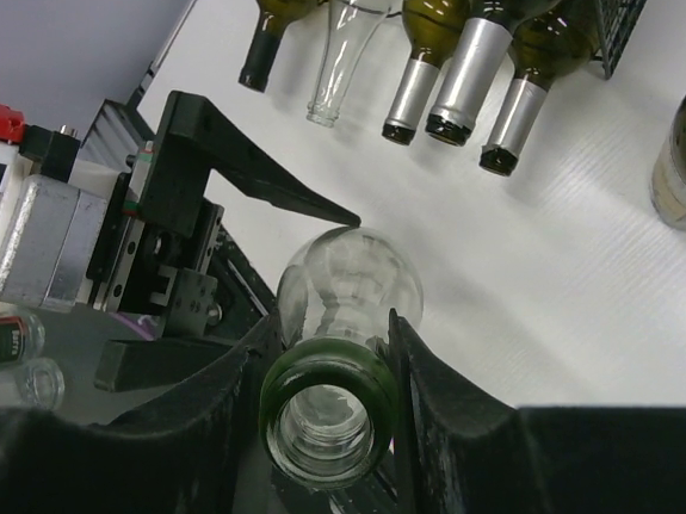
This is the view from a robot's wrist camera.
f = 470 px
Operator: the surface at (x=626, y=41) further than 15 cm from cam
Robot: Yes
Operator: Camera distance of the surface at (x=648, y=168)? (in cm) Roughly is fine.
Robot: About 36 cm.
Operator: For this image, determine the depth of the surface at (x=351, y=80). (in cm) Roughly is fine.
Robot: Estimated at 50 cm.
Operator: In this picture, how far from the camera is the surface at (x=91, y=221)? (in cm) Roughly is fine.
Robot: I'd say 16 cm.
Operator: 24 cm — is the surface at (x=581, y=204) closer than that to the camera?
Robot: No
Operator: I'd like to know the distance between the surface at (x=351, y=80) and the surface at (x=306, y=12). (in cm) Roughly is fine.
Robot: Best guess: 8 cm.
